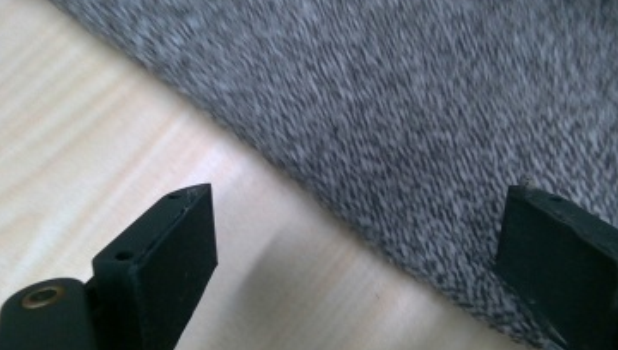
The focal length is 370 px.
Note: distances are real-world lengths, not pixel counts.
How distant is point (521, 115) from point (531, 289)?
5.1cm

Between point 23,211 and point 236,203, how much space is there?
0.075 m

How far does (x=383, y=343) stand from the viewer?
103 mm

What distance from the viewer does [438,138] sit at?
103 millimetres

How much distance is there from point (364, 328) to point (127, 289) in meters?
0.068

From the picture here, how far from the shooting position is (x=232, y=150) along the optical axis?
0.132 metres

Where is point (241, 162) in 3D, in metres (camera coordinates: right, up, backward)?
(-0.023, 0.004, -0.129)

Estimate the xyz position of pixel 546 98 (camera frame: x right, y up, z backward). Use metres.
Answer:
(0.070, 0.022, -0.107)

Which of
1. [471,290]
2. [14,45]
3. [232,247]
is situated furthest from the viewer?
[14,45]

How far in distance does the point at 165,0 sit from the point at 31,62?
6.2cm

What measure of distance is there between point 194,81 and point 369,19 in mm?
64

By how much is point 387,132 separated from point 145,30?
0.102m

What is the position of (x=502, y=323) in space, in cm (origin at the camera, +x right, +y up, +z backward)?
(5.1, -4.0, -9.5)

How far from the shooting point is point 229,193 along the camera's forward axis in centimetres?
12.6

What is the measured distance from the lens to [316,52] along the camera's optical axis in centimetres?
12.2

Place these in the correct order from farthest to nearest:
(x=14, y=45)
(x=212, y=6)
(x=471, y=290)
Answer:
(x=14, y=45) → (x=212, y=6) → (x=471, y=290)

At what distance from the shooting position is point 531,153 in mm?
99

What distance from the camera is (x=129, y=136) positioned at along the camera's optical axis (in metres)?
0.138

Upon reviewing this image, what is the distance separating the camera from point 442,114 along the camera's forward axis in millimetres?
107

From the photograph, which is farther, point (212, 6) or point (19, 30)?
point (19, 30)

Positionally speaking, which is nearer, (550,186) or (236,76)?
(550,186)

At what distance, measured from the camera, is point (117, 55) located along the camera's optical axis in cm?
15.2

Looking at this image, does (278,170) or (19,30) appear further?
(19,30)
